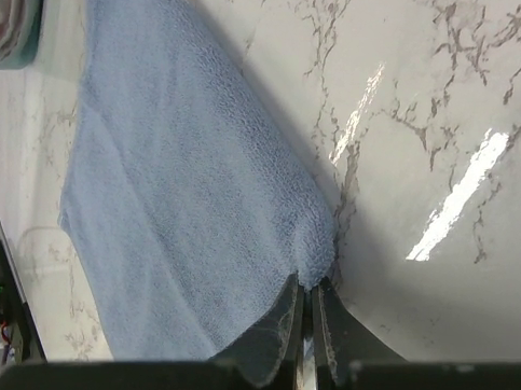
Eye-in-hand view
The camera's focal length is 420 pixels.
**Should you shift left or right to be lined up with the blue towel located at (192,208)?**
left

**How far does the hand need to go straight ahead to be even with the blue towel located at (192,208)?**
6.3 centimeters

